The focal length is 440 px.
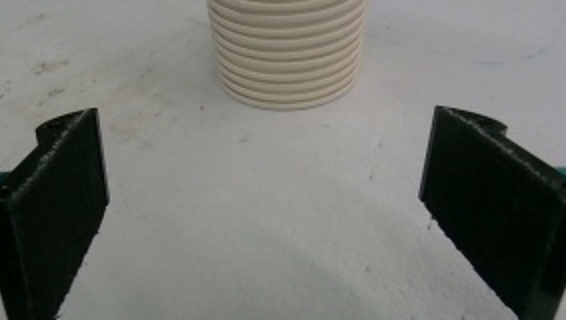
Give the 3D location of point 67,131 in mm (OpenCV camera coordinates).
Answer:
(-45, -6, 87)

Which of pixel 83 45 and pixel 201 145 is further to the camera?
pixel 83 45

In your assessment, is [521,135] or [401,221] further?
[521,135]

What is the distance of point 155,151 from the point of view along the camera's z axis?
0.179 m

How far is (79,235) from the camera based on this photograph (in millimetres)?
87

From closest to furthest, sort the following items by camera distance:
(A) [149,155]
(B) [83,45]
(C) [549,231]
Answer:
(C) [549,231] < (A) [149,155] < (B) [83,45]

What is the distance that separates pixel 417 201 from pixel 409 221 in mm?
13

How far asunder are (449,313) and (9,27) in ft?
1.012

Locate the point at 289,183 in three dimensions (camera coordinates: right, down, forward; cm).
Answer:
(0.2, 0.9, 16.3)

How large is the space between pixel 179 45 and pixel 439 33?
143 millimetres

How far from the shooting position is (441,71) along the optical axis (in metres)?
0.220

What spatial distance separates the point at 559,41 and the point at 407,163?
12.8cm

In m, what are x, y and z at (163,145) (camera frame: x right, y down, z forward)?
(-0.051, -0.006, 0.182)

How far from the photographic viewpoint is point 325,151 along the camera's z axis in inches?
6.91

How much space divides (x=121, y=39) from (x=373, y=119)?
15.9cm

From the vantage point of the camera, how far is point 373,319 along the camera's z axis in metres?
0.125

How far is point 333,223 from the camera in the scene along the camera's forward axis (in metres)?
0.149

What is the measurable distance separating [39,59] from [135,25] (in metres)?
0.062

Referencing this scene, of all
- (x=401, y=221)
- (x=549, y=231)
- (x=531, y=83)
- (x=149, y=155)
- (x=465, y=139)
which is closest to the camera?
(x=549, y=231)

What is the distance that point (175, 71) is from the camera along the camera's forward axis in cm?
22.4

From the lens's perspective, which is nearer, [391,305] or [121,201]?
[391,305]

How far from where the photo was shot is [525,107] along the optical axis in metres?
0.198

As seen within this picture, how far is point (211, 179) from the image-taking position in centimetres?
16.6
